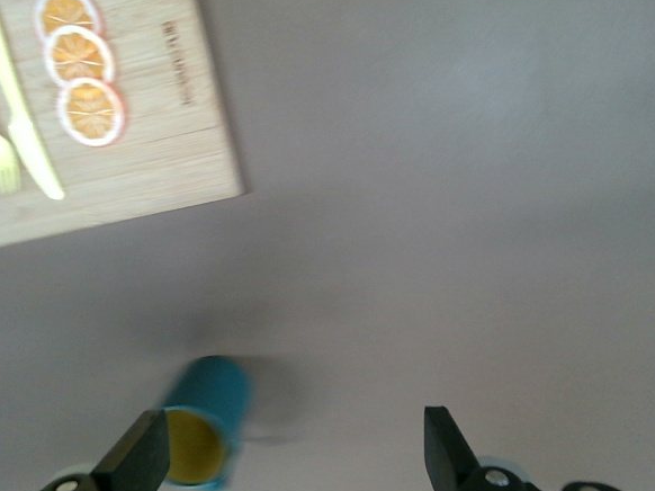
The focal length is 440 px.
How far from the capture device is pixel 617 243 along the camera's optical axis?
39.8cm

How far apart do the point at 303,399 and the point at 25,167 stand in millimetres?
345

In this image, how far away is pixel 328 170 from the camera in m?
0.40

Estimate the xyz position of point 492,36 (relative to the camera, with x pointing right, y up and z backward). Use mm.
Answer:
(138, 175, -367)

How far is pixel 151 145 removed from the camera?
1.260 ft

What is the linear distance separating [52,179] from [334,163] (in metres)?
0.26

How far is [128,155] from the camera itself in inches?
15.22

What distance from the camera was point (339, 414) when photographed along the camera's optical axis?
45.3cm

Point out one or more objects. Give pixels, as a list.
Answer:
- cup (206, 419)

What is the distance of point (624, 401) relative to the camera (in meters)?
0.43

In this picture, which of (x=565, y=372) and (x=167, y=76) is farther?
(x=565, y=372)

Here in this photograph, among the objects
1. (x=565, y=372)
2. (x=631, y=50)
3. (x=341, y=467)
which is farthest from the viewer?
(x=341, y=467)

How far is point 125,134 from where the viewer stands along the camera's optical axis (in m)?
0.38

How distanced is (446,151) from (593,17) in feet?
0.51

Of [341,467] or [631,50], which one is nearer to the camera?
[631,50]

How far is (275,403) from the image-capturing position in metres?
0.45

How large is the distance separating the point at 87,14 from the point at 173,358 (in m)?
0.32

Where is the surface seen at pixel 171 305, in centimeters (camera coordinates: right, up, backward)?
(-15.7, -6.1, -43.5)
